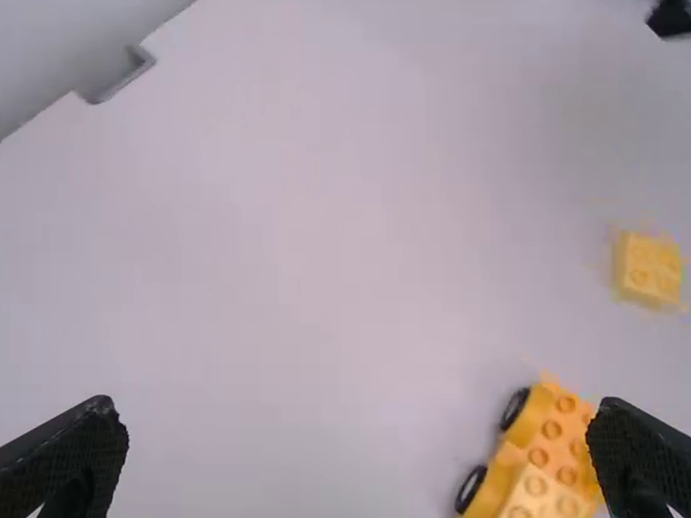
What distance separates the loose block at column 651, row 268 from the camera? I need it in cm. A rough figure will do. Approx. 29 cm.
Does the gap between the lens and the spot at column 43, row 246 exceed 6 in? Yes.
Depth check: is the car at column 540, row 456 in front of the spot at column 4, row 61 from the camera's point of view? Yes.
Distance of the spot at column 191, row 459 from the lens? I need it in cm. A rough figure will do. Approx. 27 cm.
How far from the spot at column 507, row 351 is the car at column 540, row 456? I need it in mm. Approx. 62 mm.
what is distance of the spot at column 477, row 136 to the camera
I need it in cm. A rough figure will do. Approx. 35 cm.
